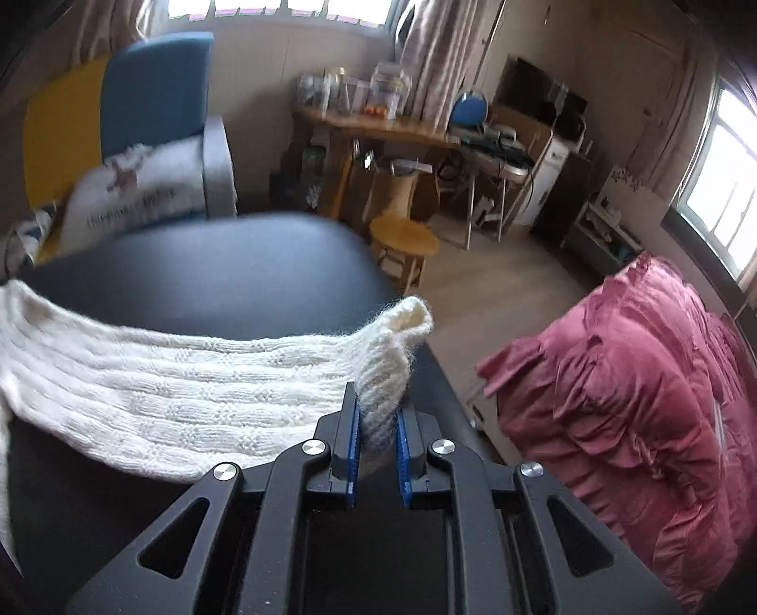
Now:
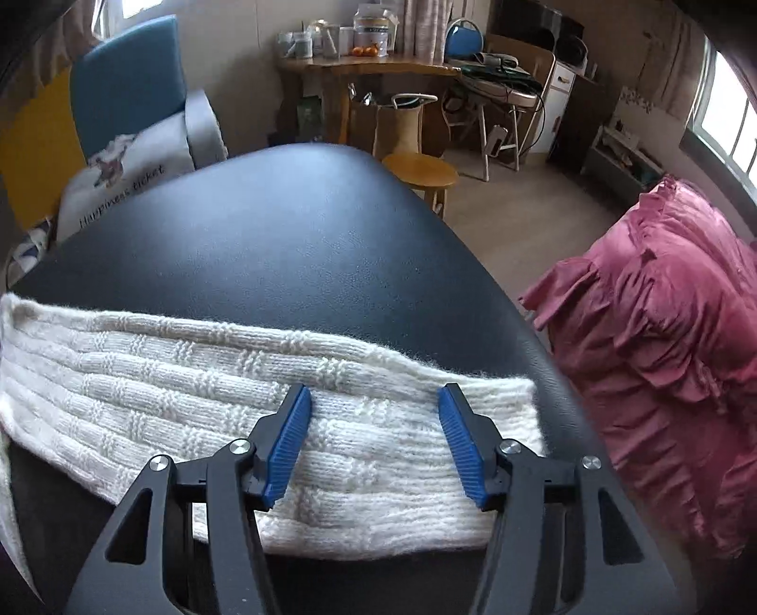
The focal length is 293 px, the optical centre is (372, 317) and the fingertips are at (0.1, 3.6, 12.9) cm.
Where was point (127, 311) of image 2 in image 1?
[142, 329]
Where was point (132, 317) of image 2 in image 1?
[147, 333]
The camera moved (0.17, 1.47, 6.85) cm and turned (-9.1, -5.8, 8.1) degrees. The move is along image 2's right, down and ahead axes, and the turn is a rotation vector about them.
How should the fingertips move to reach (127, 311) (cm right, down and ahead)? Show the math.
In image 1: (142, 329)
Lens distortion: too large to triangulate
Depth by eye ~ 13.9 cm
Right of the camera ~ -15.8 cm
Down from the camera ~ -0.4 cm
From the fingertips = (right, down, depth) - fingertips = (-15.8, -0.4, 13.9) - (0.1, 3.6, 12.9) = (-15.9, -4.0, 1.0) cm
Between the fingers? no
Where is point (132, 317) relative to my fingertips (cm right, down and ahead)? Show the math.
In image 1: (147, 333)
Lens distortion: too large to triangulate
Depth by eye ~ 13.6 cm
Right of the camera ~ -14.8 cm
Down from the camera ~ 0.0 cm
From the fingertips = (right, down, depth) - fingertips = (-14.8, 0.0, 13.6) - (0.1, 3.6, 12.9) = (-14.9, -3.6, 0.7) cm
Between the fingers? no
